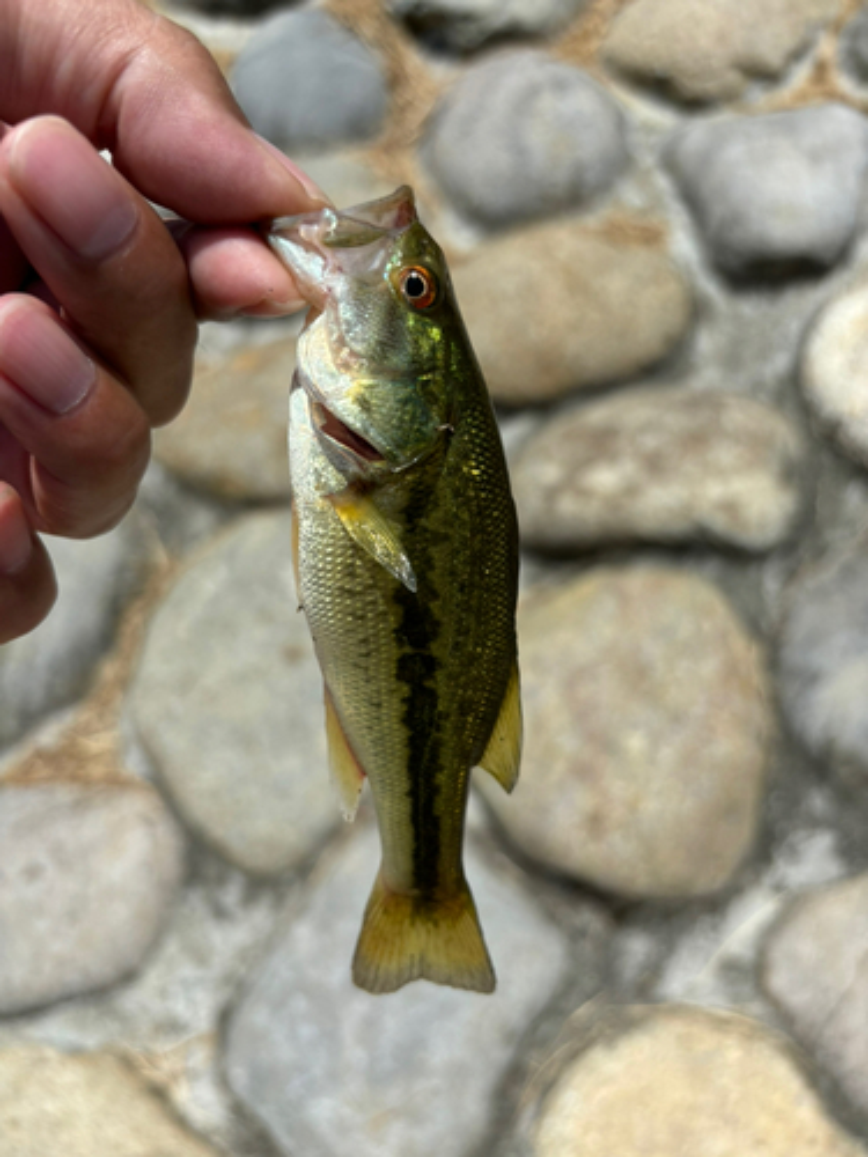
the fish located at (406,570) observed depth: 10 inches
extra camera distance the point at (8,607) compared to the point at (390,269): 2 inches
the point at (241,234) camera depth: 12 inches
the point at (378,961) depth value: 12 inches
